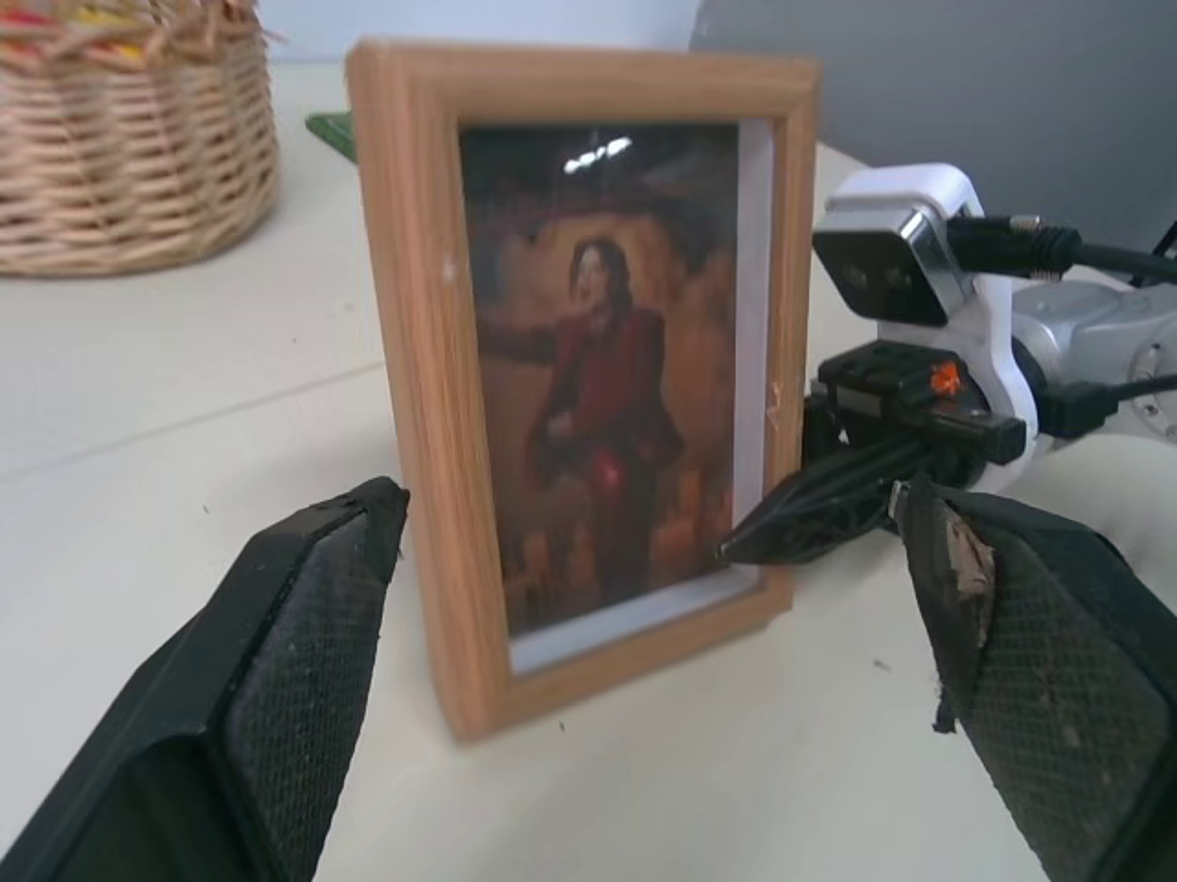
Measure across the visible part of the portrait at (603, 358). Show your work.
Physical span ≈ 13.3 cm
Opposite edges: (599, 125), (608, 606)
Apparent span = √((608 - 599)² + (606 - 125)²) = 481 px
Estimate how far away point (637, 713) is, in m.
0.22
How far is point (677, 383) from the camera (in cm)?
20.6
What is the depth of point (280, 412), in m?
0.28
